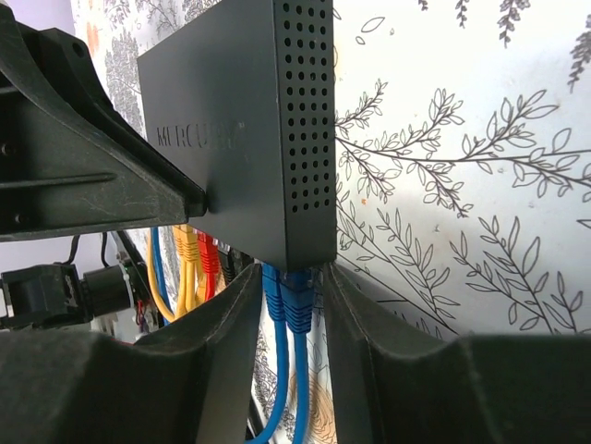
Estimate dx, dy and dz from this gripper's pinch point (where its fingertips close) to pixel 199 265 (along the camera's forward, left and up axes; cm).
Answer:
(9.6, 6.4, -0.7)

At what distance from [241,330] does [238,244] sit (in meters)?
0.08

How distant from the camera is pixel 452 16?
0.09 m

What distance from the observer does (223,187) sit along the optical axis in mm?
168

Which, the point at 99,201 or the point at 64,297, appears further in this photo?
the point at 64,297

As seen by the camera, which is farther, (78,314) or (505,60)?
(78,314)

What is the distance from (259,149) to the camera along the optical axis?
136 mm

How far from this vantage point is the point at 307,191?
134mm

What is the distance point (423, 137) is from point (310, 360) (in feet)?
0.40

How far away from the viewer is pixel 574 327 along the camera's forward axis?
83 mm

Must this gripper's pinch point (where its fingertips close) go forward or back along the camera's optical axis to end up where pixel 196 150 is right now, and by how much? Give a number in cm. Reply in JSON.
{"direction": "forward", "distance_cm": 3.5}

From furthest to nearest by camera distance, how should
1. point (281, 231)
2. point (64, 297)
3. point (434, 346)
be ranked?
point (64, 297) > point (281, 231) > point (434, 346)

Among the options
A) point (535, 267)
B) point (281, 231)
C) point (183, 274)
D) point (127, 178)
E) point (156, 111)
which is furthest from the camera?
point (183, 274)

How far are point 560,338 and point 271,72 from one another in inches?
4.36

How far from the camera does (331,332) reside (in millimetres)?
116

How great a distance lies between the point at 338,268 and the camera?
14.1 centimetres

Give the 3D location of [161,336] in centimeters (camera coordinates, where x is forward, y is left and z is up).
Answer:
(7.6, 2.8, -2.3)

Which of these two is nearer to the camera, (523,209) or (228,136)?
(523,209)

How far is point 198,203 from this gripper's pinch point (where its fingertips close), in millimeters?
63

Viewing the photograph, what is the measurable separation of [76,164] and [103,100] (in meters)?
0.05

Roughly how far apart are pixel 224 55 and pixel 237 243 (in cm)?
8.0

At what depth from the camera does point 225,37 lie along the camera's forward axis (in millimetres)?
140

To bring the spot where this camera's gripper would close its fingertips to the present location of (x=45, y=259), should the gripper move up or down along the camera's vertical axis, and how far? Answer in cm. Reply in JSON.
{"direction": "down", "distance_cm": 4.7}

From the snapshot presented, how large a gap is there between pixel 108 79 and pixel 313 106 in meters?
0.39

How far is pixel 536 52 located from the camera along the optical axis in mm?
79

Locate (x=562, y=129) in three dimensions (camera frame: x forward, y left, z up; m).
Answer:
(0.078, -0.058, 0.021)

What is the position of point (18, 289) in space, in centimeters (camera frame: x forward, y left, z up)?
(39.6, 30.7, -7.0)
